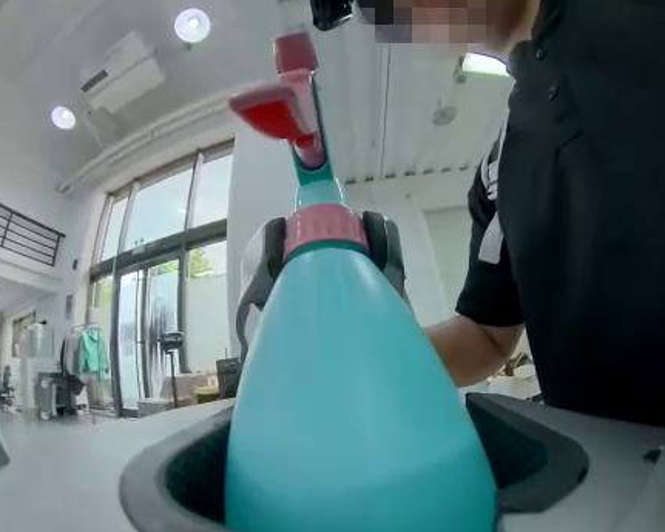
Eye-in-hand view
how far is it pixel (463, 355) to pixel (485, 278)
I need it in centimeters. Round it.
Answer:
Close to 11 cm.
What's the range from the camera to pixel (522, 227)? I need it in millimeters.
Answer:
About 199 mm.
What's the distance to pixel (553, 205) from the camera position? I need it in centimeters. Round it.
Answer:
Approximately 16 cm.
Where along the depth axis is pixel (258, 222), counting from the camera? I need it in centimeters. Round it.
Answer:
Maybe 122 cm.
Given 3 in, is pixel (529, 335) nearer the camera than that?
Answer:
nope
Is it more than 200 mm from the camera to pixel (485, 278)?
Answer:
yep
